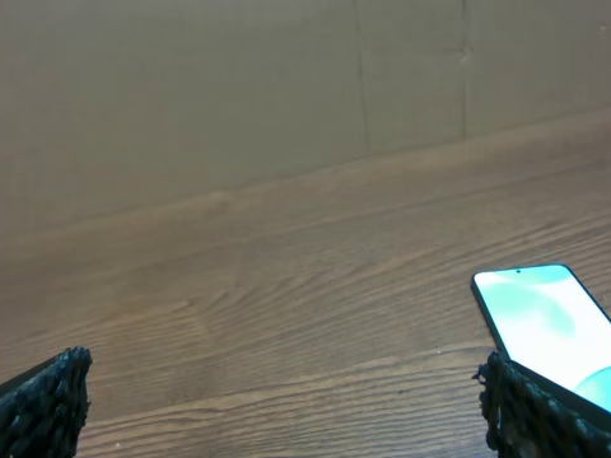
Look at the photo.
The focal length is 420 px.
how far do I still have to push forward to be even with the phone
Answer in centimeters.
14.8
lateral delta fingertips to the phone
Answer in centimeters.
right: 18.1
